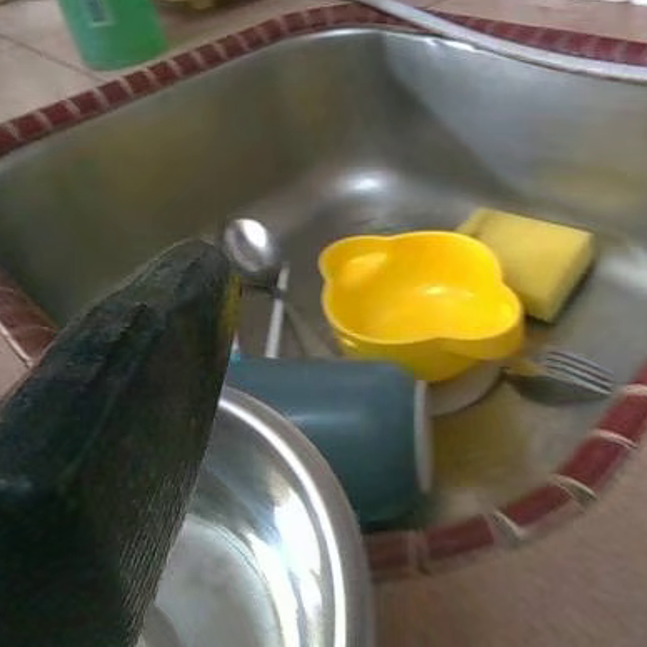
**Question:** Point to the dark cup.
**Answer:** [341, 414]

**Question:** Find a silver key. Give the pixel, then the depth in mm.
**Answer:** I can't spot any silver key.

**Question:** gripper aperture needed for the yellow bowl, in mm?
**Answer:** I'd say 112 millimetres.

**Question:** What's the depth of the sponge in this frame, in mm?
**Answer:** I'd say 443 millimetres.

